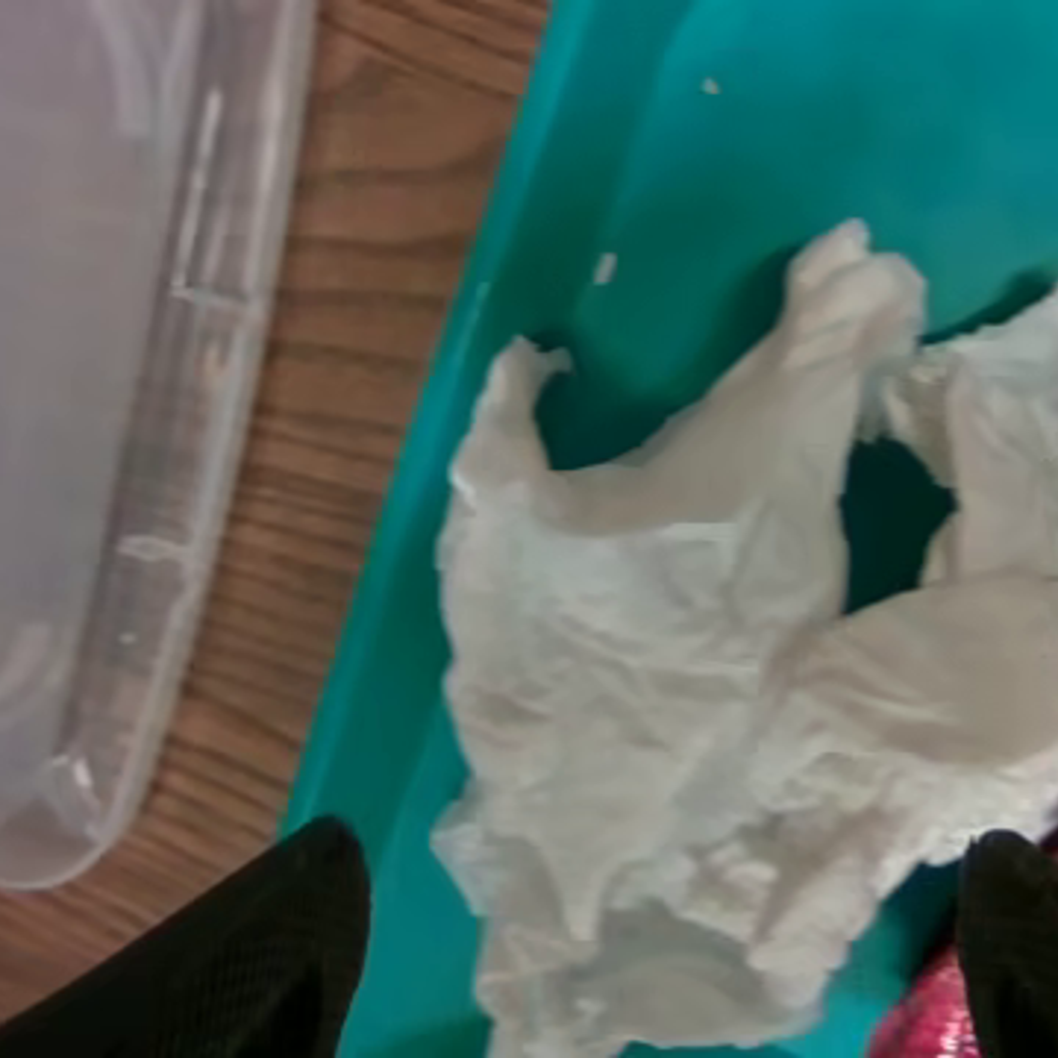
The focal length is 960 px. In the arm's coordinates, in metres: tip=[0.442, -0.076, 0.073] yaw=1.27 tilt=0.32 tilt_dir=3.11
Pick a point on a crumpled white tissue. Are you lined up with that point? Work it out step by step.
Crumpled white tissue: at (753, 677)
Where the gripper would land: (687, 723)
Gap right in the image ≈ 0.009 m
Gap up in the image ≈ 0.007 m
Image right, in the arm's axes = (cos(yaw), sin(yaw)) = (cos(1.27), sin(1.27)) = (0.296, 0.955)
Image up, in the arm's axes = (-sin(yaw), cos(yaw)) = (-0.955, 0.296)
Move = gap right · image right + gap up · image up = 0.009 · (0.296, 0.955) + 0.007 · (-0.955, 0.296) = (-0.004, 0.011) m
Target = tip + move = (0.442, -0.076) + (-0.004, 0.011) = (0.438, -0.065) m
Length of the move = √((-0.004)² + 0.011²) = 0.012 m
Lined up (within 0.02 m)? 0.012 < 0.02, so yes
